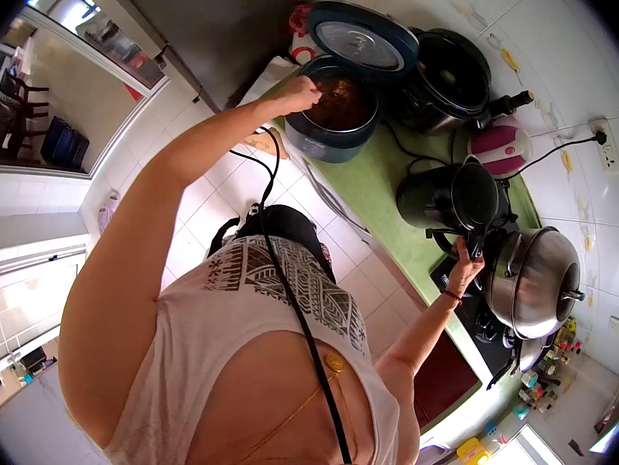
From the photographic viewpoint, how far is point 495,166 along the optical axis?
0.475m

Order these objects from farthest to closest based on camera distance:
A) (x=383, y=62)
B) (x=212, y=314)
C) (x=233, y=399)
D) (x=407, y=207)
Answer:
(x=407, y=207) > (x=383, y=62) > (x=212, y=314) > (x=233, y=399)

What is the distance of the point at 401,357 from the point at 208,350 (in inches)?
15.05

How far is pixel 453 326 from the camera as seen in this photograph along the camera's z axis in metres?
0.650

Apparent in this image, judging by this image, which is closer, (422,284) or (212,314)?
(212,314)

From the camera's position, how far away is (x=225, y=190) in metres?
1.310

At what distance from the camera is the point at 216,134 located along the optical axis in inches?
11.16

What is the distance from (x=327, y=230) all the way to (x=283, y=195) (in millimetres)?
315

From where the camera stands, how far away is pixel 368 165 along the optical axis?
0.621 meters

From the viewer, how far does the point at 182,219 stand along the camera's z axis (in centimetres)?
129.2

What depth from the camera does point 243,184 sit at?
1293 millimetres

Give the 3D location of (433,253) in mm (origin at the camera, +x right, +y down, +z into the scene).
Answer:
(362, 58, 630)

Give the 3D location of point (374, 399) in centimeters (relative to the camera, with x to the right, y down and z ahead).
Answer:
(6.4, 16.1, 18.4)

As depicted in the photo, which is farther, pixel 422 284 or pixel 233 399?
pixel 422 284

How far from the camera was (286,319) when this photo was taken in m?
0.206

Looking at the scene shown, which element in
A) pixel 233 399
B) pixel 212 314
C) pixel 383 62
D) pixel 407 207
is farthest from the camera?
pixel 407 207

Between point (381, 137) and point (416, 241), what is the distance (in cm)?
30.7

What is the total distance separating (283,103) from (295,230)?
27.1 centimetres

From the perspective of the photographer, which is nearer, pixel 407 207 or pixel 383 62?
pixel 383 62

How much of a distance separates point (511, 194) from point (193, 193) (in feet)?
4.946

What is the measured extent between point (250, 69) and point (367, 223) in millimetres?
925

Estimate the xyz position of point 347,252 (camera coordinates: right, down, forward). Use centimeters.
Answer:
(21.9, 11.4, 136.4)

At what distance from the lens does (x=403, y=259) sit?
0.637 m
